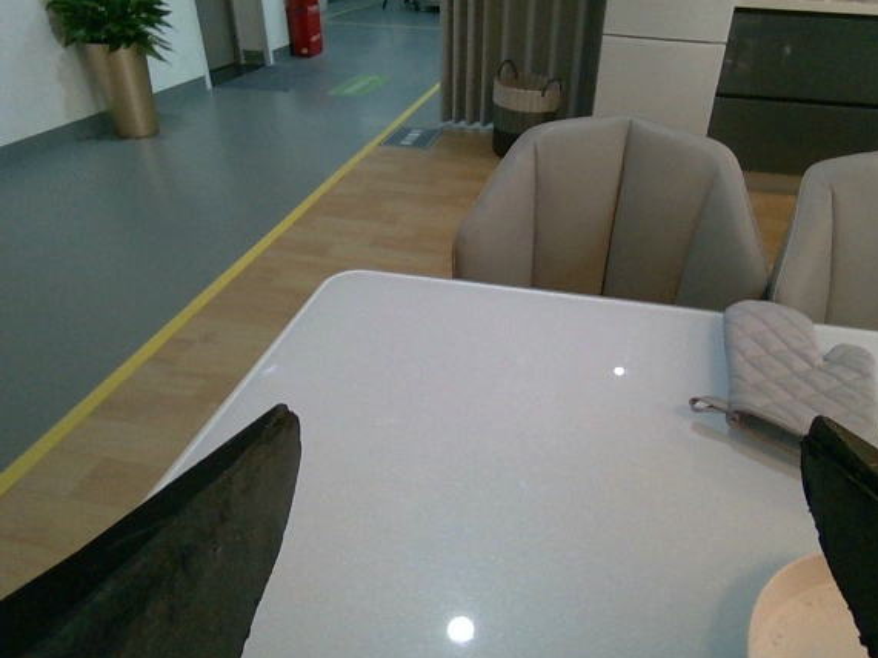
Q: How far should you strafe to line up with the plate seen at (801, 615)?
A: 0.210 metres right
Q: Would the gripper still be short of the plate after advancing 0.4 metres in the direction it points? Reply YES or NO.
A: NO
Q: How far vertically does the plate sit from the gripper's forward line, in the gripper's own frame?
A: 0.335 metres down
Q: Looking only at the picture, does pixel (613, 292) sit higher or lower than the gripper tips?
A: higher
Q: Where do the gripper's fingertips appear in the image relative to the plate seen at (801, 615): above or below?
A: above
